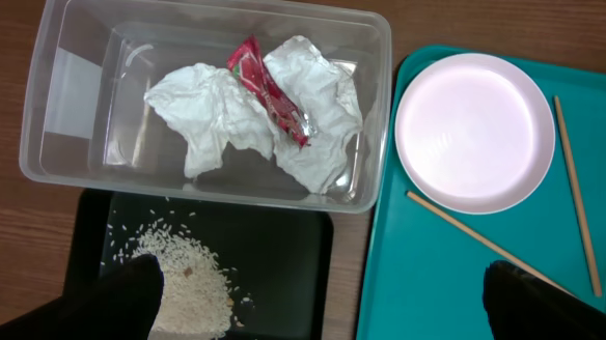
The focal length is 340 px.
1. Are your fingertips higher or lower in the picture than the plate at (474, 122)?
lower
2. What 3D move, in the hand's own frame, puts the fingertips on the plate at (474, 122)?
right by 182 mm, down by 73 mm, forward by 314 mm
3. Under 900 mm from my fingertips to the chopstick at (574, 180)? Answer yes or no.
yes
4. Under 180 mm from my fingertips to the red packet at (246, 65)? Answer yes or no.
no
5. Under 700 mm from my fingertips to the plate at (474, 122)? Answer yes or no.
yes
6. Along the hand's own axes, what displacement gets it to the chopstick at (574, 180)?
right by 302 mm, down by 134 mm, forward by 279 mm
